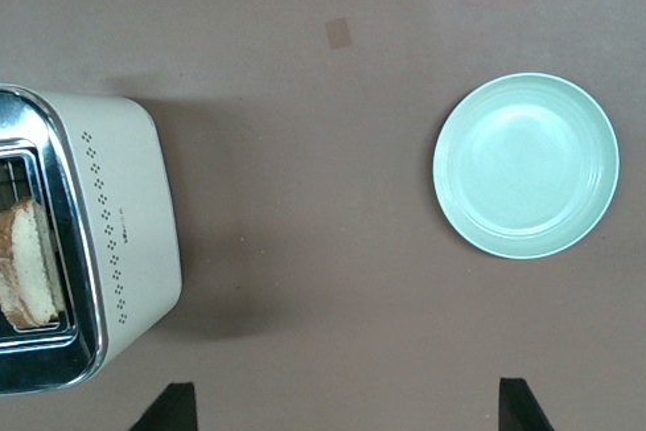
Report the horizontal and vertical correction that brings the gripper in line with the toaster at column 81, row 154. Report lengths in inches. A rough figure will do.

left by 9 inches, up by 3 inches

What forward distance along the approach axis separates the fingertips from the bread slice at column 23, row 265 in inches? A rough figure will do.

roughly 9 inches

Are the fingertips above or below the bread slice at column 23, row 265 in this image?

below

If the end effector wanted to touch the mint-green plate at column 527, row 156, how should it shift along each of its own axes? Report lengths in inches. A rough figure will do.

right by 7 inches, up by 3 inches, forward by 16 inches

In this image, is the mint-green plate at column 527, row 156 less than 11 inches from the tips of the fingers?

no

